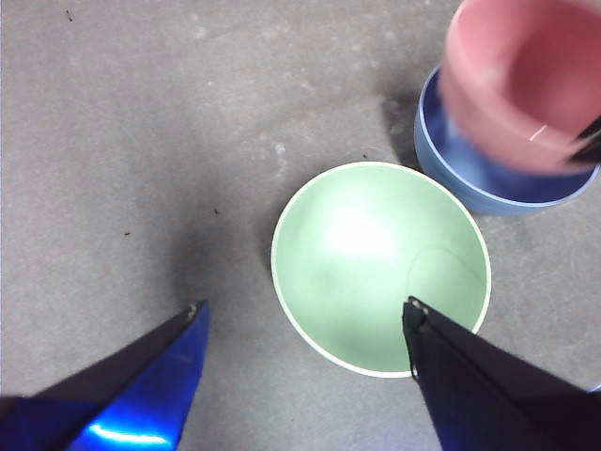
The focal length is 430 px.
### to reach the red bowl located at [516, 80] the gripper should move how much each direction in its frame
[meters] Use a full sentence.
I can touch the red bowl located at [516, 80] with my fingertips by moving 0.181 m to the right, 0.060 m up and 0.277 m forward.

### Lateral shift needed to align the end effector with the green bowl located at [380, 268]? [meters] Use a full sentence.
The left/right displacement of the green bowl located at [380, 268] relative to the tool tip is 0.061 m to the right.

### How far forward must the end effector still travel before its fingertips draw level with the green bowl located at [380, 268]? [meters] Use a full sentence.
Along the gripper's pointing direction, the green bowl located at [380, 268] lies ahead of the fingertips by 0.207 m.

